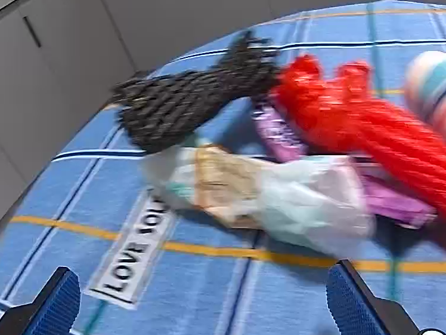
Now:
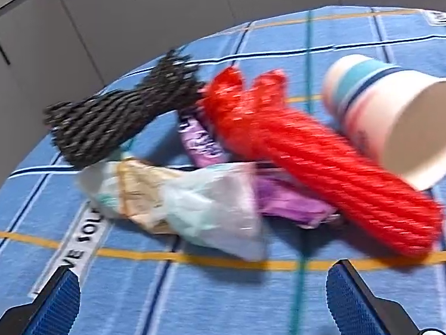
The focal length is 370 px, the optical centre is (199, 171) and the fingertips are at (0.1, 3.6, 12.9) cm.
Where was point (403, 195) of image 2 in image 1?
out of view
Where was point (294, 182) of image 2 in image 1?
[389, 179]
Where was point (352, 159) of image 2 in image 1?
out of view
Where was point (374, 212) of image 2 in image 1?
out of view
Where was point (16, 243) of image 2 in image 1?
[66, 232]
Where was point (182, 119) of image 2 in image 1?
[257, 106]
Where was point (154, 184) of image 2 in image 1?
[246, 174]
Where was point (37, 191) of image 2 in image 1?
[88, 177]
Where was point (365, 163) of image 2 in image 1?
out of view
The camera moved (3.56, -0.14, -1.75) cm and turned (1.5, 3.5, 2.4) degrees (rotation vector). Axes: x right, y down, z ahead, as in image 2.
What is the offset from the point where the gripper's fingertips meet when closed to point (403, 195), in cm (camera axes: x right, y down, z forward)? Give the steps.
Same point in image 1: out of view, so can't triangulate
Depth ~ 14.8 cm
Right of the camera ~ 9.2 cm
Down from the camera ~ 1.1 cm
Offset = (right, down, depth) - fingertips = (9.2, 1.1, 14.8) - (0.1, 3.6, 12.9) = (9.1, -2.5, 1.9) cm
Is that point where the fingertips would close? no
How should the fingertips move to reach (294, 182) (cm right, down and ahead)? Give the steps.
Same point in image 1: (389, 179)
Lens distortion: too large to triangulate
Depth ~ 20.1 cm
Right of the camera = (x - centre x) * depth / focal length = (294 - 199) * 20.1 / 370 = 5.2 cm
Down from the camera = (y - centre y) * depth / focal length = (182 - 171) * 20.1 / 370 = 0.6 cm
Offset = (right, down, depth) - fingertips = (5.2, 0.6, 20.1) - (0.1, 3.6, 12.9) = (5.1, -3.0, 7.2) cm
Is that point where the fingertips would close? no
